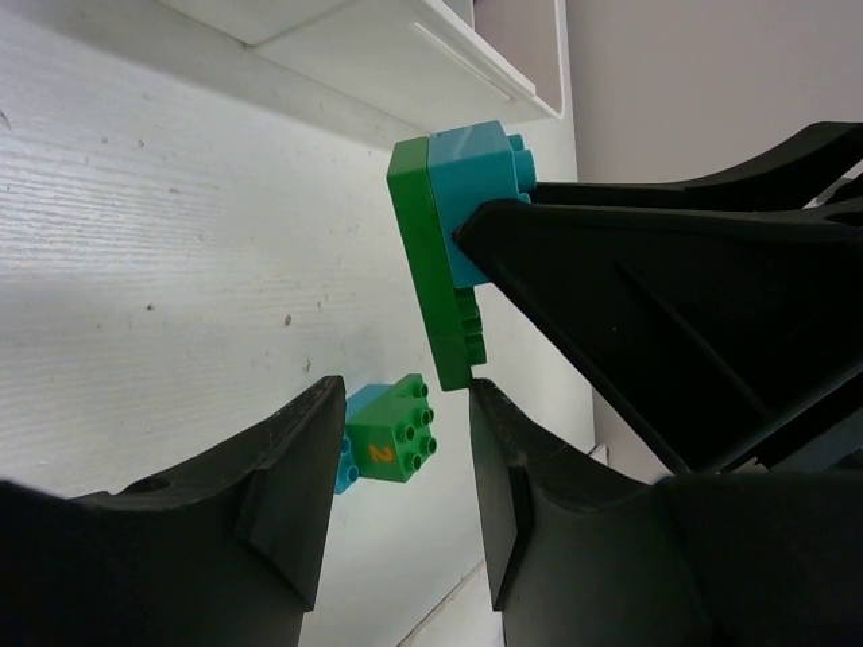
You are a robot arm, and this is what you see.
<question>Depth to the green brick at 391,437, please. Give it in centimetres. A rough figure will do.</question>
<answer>I'd say 25cm.</answer>
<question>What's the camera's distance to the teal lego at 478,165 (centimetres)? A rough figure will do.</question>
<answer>Looks like 12cm.</answer>
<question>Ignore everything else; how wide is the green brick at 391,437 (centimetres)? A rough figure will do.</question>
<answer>Around 5cm across.</answer>
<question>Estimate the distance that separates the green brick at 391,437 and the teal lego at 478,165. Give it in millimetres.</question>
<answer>roughly 165mm</answer>
